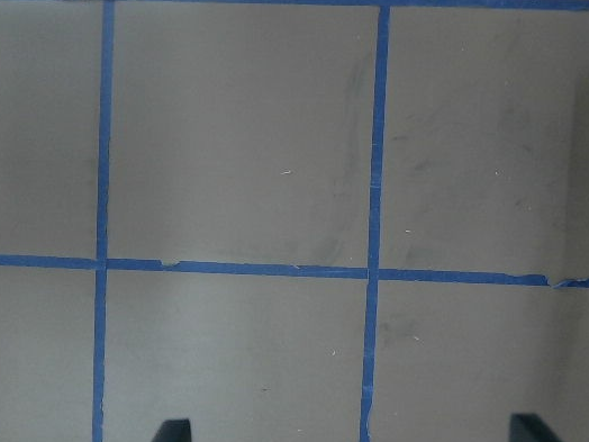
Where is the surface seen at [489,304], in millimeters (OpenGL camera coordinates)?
(172, -74, -454)

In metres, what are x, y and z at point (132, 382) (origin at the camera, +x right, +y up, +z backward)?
(-0.148, -0.148, -0.474)

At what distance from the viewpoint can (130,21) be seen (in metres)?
0.469

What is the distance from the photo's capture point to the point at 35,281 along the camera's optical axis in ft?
1.568

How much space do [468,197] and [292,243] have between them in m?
0.159

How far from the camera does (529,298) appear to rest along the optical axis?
45.2 centimetres

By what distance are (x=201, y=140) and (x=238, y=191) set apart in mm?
56

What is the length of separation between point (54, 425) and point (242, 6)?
1.362 ft

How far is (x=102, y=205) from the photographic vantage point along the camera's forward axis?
47.3 cm

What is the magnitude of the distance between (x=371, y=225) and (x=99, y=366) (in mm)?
278

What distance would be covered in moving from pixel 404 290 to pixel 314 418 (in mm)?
142

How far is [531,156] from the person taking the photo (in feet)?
1.478

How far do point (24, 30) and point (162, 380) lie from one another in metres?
0.336

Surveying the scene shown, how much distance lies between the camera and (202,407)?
47.1 cm

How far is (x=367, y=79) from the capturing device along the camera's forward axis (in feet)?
1.502

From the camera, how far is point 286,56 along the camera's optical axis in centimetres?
46.2

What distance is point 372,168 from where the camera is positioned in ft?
1.506

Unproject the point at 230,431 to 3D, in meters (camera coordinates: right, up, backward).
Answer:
(-0.058, -0.191, -0.469)
